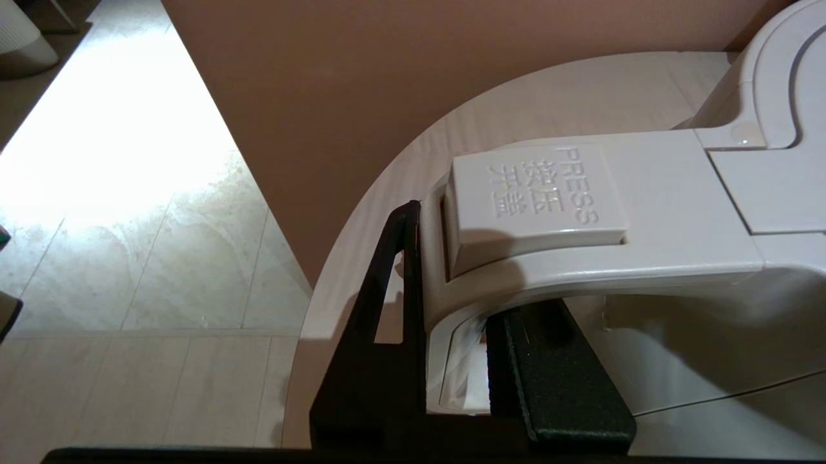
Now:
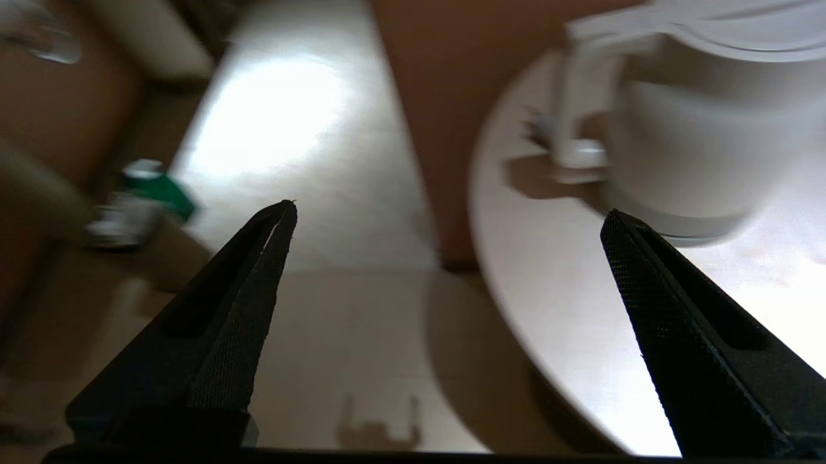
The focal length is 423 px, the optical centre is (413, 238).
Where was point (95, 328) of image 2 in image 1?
out of view
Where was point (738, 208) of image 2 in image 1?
out of view
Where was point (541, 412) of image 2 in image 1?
out of view
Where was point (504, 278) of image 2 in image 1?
out of view
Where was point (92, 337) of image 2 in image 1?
out of view
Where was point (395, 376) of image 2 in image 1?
out of view
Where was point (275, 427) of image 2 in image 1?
out of view
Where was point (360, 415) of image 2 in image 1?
out of view
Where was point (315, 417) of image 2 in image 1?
out of view
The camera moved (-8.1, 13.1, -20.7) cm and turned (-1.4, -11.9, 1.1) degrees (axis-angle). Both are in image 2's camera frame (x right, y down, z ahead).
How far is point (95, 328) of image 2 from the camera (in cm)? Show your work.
In image 1: out of view, so can't triangulate
Depth by eye ≈ 133.0 cm
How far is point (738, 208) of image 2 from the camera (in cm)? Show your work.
In image 1: out of view, so can't triangulate
Depth by eye ≈ 30.7 cm
